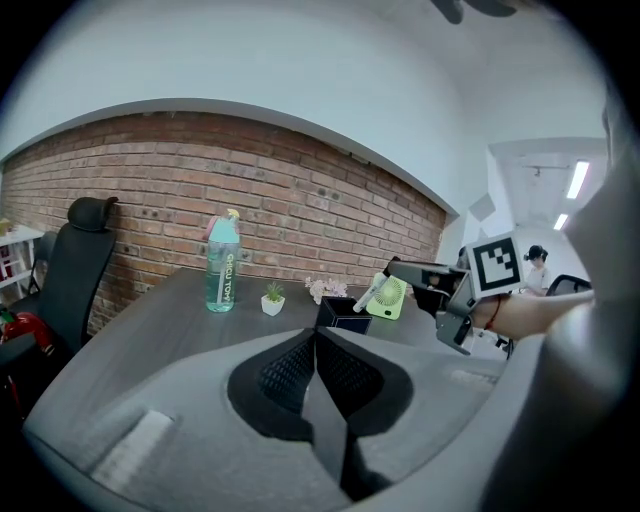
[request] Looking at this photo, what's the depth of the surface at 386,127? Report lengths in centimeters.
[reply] Approx. 57.9 cm
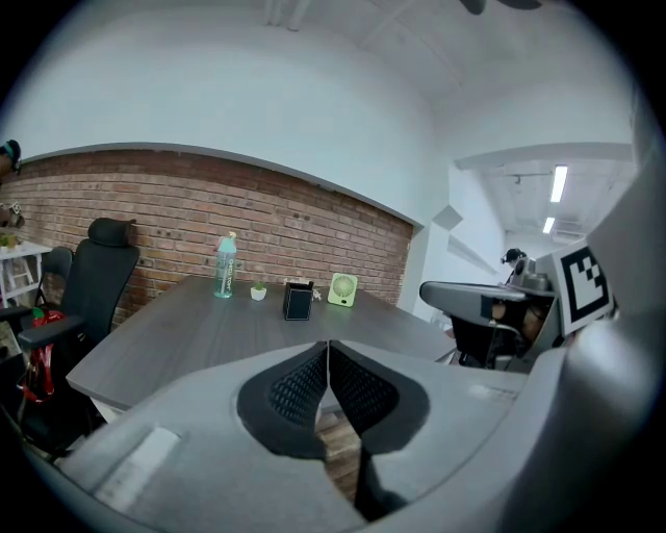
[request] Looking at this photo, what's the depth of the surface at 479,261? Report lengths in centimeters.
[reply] Approx. 243.4 cm
